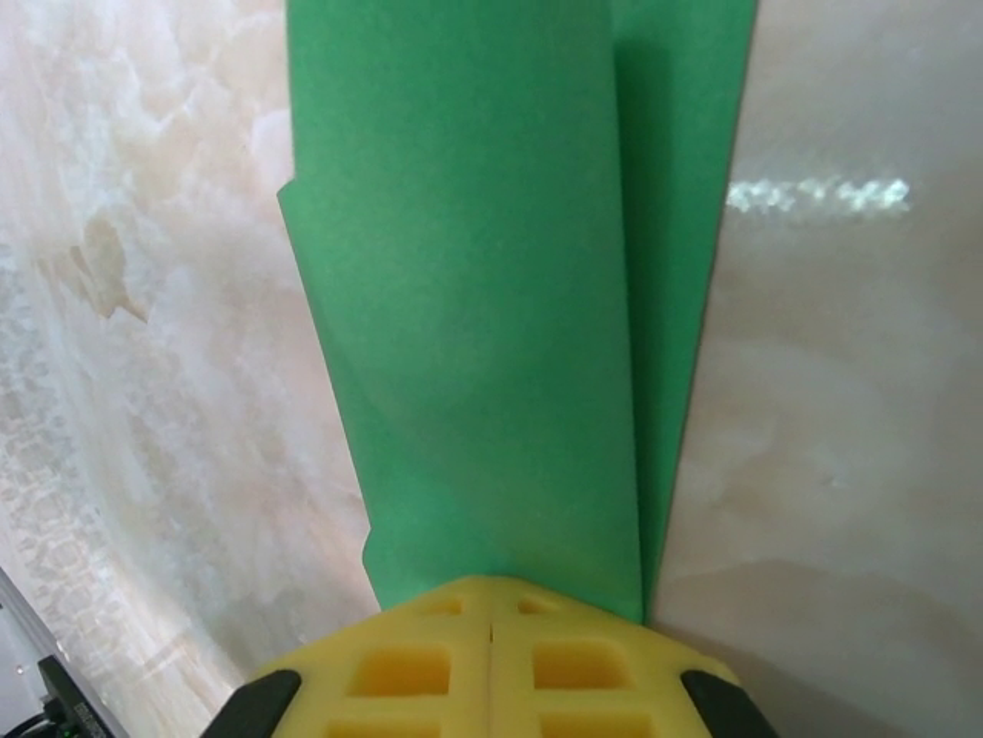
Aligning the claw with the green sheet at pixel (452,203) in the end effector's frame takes 6 mm to the left and 58 mm up.
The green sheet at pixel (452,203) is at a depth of 81 mm.
